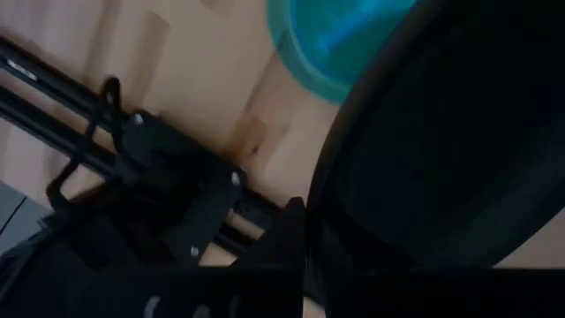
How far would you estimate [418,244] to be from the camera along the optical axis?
0.534 ft

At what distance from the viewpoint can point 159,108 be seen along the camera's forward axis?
0.291m

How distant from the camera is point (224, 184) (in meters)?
0.292

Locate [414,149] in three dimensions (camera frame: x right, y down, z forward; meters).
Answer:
(0.057, -0.005, 0.126)

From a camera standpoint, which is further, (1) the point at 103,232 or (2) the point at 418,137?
(1) the point at 103,232

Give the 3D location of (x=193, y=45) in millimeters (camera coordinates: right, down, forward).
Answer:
(-83, -107, 261)

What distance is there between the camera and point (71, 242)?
0.147 m

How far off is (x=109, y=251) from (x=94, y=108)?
19.3cm

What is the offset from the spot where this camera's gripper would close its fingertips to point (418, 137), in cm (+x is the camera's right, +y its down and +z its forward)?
(4.8, -3.0, 1.3)

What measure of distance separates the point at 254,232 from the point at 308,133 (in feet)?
0.435

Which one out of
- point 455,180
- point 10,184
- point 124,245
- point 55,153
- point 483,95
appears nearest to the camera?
point 483,95

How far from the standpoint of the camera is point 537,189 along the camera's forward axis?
0.164m

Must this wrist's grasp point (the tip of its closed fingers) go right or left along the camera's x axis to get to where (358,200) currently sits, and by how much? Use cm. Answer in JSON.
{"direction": "right", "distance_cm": 2.4}

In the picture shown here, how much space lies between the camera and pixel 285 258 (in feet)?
0.202

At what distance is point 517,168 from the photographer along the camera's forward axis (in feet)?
0.505

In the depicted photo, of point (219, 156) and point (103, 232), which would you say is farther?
point (219, 156)

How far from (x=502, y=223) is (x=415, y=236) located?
0.202 ft

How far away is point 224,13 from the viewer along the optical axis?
0.808 ft

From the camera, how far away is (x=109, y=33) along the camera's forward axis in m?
0.270

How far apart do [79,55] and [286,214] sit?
0.310 m

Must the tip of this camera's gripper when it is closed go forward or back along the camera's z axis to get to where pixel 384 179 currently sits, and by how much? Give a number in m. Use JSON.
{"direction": "forward", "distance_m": 0.020}

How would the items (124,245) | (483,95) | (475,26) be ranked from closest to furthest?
(475,26)
(483,95)
(124,245)

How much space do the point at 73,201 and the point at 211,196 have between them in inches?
5.25

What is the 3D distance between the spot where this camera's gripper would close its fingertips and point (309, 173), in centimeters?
18.1

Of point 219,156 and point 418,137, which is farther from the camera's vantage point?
point 219,156

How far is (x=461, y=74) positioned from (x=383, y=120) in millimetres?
35

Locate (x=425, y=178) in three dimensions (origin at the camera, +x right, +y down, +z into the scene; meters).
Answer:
(0.068, 0.008, 0.138)
